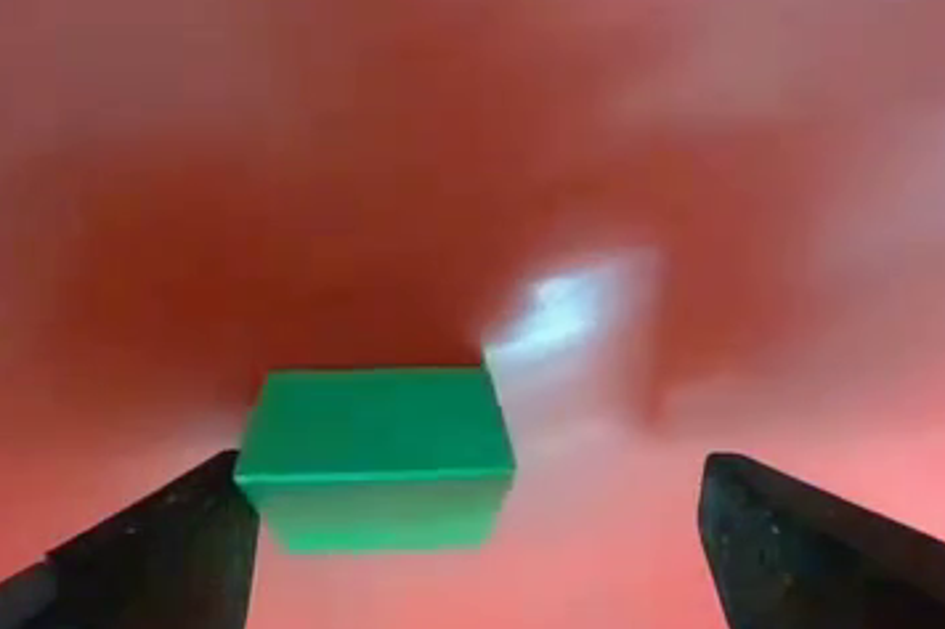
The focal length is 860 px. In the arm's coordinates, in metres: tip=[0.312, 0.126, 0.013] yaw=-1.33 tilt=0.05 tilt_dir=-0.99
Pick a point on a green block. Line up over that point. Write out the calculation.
Green block: at (375, 463)
Where the gripper would land: (482, 489)
Gap right in the picture: about -0.013 m
Gap up in the picture: about 0.008 m
Picture right, in the arm's axes = (cos(yaw), sin(yaw)) = (cos(-1.33), sin(-1.33)) = (0.238, -0.971)
Picture up, in the arm's axes = (-sin(yaw), cos(yaw)) = (0.971, 0.238)
Move = gap right * picture right + gap up * picture up = -0.013 * (0.238, -0.971) + 0.008 * (0.971, 0.238) = (0.005, 0.015) m
Target = tip + move = (0.312, 0.126) + (0.005, 0.015) = (0.317, 0.141) m
Distance to move = sqrt(0.005^2 + 0.015^2) = 0.016 m
Lined up before moving (within 0.02 m)? 0.016 < 0.02, so yes
